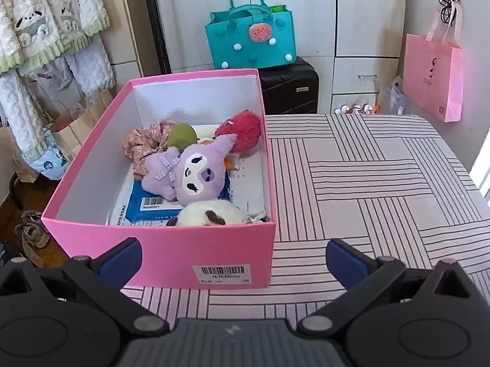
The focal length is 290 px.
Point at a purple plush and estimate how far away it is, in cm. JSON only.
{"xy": [197, 173], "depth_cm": 33.0}
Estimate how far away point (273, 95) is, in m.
0.99
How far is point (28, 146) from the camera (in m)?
0.82
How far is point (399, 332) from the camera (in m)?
0.05
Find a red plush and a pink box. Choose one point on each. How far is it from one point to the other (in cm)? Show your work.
Red plush: pixel (243, 125), depth ≈ 38.0 cm
Pink box: pixel (168, 256), depth ≈ 23.0 cm
Difference in the image plane ≈ 15.0 cm
Depth difference = 38.0 − 23.0 = 15.0 cm
Total distance = √(difference in the image plane² + depth difference²) = √(15.0² + 15.0²) = 21.2 cm
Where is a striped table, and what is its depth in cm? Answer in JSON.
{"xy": [383, 183], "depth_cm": 36.8}
